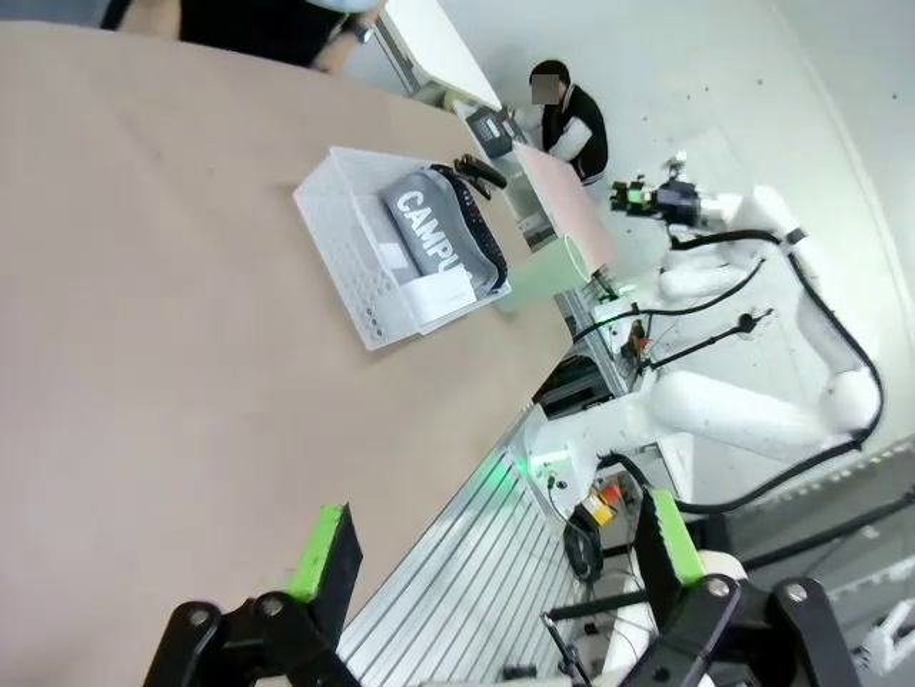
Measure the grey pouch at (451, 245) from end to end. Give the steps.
Real span ≈ 18.9 cm
Edge pixels: (414, 173), (480, 299)
Apparent span = sqrt((480 - 414)^2 + (299 - 173)^2) = 142 px
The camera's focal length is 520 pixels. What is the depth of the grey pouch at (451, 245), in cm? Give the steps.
Depth = focal length * real span / apparent span = 520 * 18.9 / 142 = 69.2 cm
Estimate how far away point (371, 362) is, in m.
0.540
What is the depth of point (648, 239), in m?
2.828
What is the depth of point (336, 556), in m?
0.128
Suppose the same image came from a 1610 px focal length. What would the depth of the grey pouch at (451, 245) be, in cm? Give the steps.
Depth = focal length * real span / apparent span = 1610 * 18.9 / 142 = 214.3 cm
